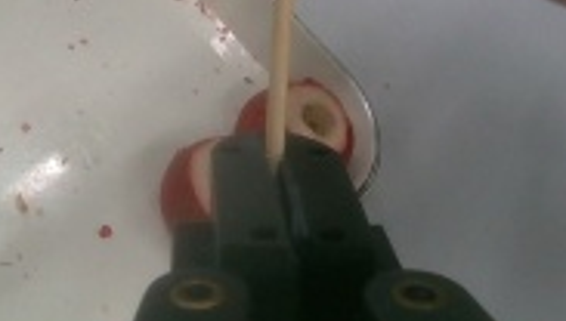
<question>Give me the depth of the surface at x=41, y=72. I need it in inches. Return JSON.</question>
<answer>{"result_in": 6.6}</answer>
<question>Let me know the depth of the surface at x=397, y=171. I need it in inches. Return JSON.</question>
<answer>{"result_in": 8.7}</answer>
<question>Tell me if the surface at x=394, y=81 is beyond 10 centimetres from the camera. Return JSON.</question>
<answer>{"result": true}</answer>
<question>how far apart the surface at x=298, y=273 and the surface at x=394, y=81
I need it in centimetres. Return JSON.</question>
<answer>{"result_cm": 17.1}</answer>
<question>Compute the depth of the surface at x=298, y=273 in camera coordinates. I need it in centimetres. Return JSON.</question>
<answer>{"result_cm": 8.0}</answer>
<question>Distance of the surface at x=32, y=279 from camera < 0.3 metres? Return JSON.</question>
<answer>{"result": true}</answer>
